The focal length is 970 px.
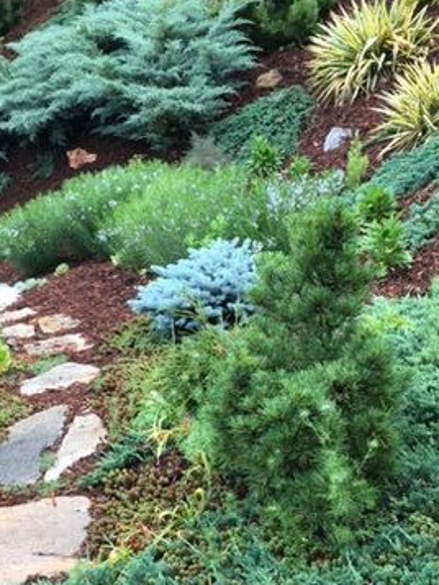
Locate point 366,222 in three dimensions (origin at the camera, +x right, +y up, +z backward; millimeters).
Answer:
(811, 392, -5463)

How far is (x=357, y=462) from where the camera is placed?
3.08m

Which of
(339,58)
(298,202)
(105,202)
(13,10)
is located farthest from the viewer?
(13,10)

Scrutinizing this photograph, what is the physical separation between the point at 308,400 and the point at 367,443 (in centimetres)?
24

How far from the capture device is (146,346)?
15.7 ft

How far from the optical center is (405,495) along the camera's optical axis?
3203 millimetres

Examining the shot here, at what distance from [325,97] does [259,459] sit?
204 inches

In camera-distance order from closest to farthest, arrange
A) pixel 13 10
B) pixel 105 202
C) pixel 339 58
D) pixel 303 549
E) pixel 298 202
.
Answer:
pixel 303 549 → pixel 298 202 → pixel 105 202 → pixel 339 58 → pixel 13 10

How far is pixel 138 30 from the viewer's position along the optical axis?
28.7ft

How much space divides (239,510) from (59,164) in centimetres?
607

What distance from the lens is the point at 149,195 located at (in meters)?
6.08

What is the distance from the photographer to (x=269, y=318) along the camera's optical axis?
11.0 ft

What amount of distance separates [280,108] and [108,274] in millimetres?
2698

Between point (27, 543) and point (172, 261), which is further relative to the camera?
point (172, 261)

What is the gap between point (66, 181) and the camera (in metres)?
8.09

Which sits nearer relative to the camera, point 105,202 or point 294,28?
point 105,202

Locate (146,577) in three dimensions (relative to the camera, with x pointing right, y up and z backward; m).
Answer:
(-0.23, -0.91, -3.11)

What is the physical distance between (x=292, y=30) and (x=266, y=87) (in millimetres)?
602

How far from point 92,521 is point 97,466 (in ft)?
1.07

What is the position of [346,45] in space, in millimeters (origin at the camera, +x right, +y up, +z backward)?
(1016, 1986, -7864)

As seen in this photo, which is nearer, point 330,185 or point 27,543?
point 27,543

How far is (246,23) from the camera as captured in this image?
346 inches

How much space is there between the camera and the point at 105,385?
4.54m
